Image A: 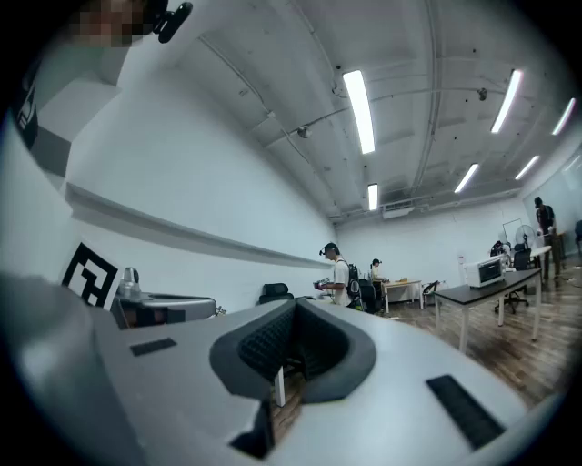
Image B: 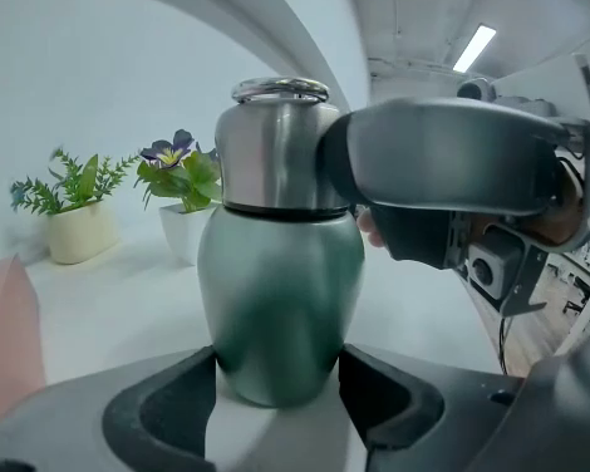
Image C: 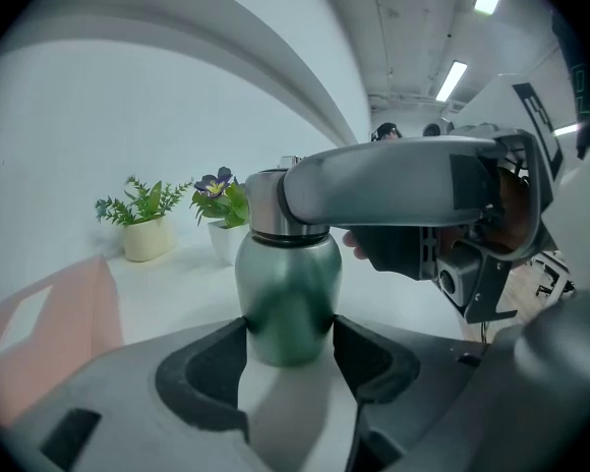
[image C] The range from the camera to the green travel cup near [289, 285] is 0.07 m.
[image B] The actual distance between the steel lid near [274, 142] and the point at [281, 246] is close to 0.03 m.
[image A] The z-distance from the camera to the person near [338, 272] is 1.74 m.
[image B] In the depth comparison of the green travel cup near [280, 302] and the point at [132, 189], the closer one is the green travel cup near [280, 302].
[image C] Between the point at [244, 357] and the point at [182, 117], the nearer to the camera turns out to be the point at [244, 357].
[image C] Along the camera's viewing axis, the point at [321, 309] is 0.08 m out.
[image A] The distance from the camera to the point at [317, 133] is 2.07 m.
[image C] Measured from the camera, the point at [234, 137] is 0.49 m away.
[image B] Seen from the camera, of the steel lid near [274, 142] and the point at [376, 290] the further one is the point at [376, 290].
